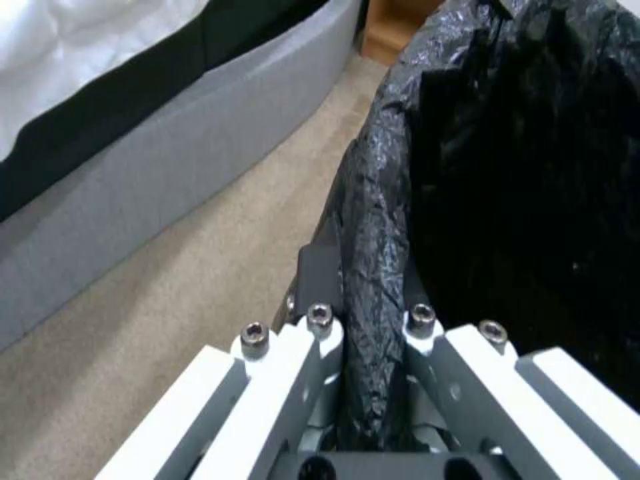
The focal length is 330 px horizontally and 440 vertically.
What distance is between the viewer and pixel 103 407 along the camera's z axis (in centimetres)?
44.7

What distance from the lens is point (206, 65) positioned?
0.571 metres

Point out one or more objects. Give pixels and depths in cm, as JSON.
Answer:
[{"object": "trash bin", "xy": [520, 167], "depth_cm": 19.1}]

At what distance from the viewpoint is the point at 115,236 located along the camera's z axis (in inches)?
20.89

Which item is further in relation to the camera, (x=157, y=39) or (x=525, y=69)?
(x=157, y=39)

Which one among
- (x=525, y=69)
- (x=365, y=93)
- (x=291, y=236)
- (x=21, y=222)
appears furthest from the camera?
(x=365, y=93)

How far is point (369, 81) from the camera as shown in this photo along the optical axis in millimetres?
1045

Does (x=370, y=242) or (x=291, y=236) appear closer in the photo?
(x=370, y=242)

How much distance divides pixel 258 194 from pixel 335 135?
268mm

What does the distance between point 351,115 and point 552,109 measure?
2.585 ft

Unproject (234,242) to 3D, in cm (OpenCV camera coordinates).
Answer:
(-16.8, 0.5, 63.0)

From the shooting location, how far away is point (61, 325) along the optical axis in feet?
1.628

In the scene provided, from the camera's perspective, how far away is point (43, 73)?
0.306 metres

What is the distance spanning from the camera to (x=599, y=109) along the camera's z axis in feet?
0.518

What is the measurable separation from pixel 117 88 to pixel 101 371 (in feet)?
0.993

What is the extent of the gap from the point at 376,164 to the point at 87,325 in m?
0.560

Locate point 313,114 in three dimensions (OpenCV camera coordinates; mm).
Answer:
(-22, -257, 896)

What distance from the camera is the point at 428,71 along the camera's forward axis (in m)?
0.139
